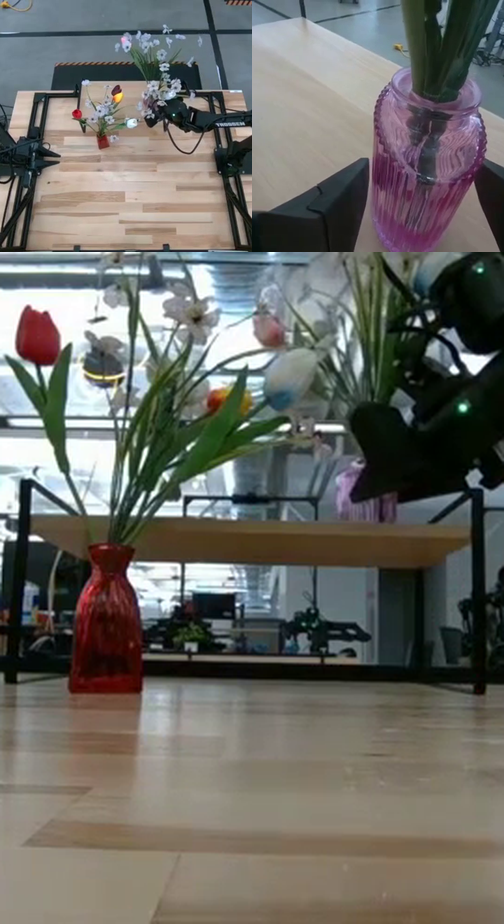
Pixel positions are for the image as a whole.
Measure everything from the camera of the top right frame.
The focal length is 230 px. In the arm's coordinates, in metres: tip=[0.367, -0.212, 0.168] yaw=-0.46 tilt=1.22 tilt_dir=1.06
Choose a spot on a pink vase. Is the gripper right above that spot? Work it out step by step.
Pink vase: pixel (428, 161)
Spot straight below the gripper: (410, 206)
Offset right in the image ~ -0.004 m
Offset up in the image ~ -0.019 m (measured parallel to the ground, though from here the point appears above the landing spot)
Image right, in the arm's axes = (cos(yaw), sin(yaw)) = (cos(-0.46), sin(-0.46)) = (0.896, -0.444)
Image up, in the arm's axes = (-sin(yaw), cos(yaw)) = (0.444, 0.896)
Move = offset right * image right + offset up * image up = -0.004 * (0.896, -0.444) + (-0.019) * (0.444, 0.896) = (-0.012, -0.015) m
New position = tip + move = (0.367, -0.212) + (-0.012, -0.015) = (0.355, -0.227) m
Length of the move = sqrt((-0.012)**2 + (-0.015)**2) = 0.019 m
Lined up (within 0.02 m)? 0.019 < 0.02, so yes
